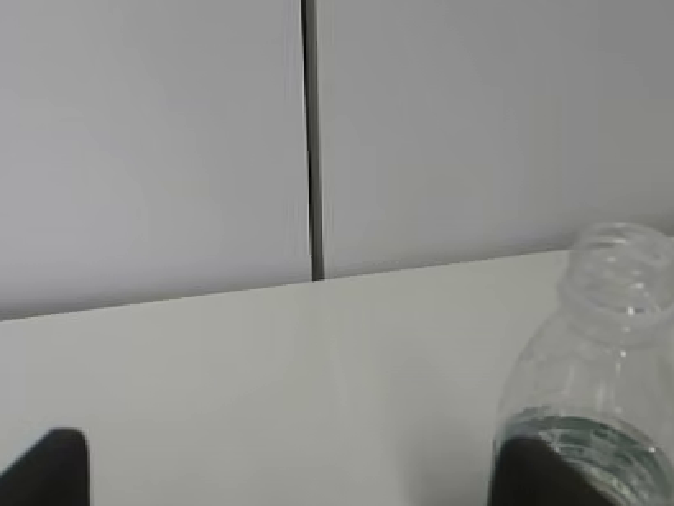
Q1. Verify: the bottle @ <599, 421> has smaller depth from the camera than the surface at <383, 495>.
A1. yes

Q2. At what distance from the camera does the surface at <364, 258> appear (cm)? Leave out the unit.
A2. 55

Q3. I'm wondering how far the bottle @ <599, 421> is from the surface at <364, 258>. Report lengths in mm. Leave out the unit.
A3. 311

